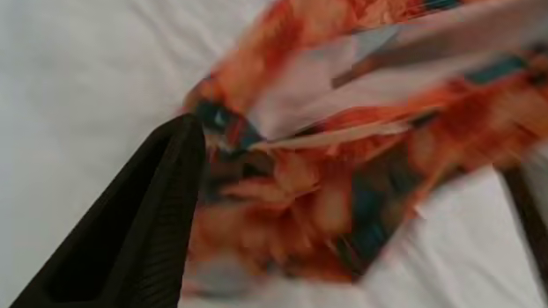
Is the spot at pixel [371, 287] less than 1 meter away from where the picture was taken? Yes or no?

Yes.

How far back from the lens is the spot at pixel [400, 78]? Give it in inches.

11.5 inches.

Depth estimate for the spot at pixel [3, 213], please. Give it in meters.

0.513 meters.

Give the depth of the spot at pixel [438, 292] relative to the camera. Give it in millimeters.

674 millimeters.

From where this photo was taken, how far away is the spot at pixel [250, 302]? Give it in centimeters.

57.5 centimeters.

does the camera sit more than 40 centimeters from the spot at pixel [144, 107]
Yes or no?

Yes.

